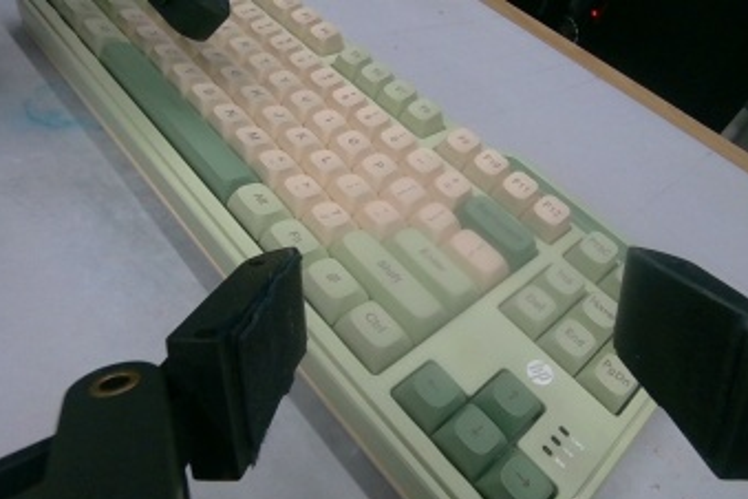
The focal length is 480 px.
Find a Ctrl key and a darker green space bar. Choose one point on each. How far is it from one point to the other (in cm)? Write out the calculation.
Ctrl key: pixel (376, 338), depth: about 16.0 cm
Darker green space bar: pixel (197, 142), depth: about 20.2 cm
Offset across the image: about 11.0 cm
Depth offset = 20.2 - 16.0 = 4.2 cm
Straight-line distance = sqrt(offset across the image^2 + depth offset^2) = sqrt(11.0^2 + 4.2^2) = 11.8 cm
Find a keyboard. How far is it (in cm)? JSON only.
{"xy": [292, 146], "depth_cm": 21.5}
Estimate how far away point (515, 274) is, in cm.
20.0
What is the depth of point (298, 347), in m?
0.10
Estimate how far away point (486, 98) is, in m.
0.36
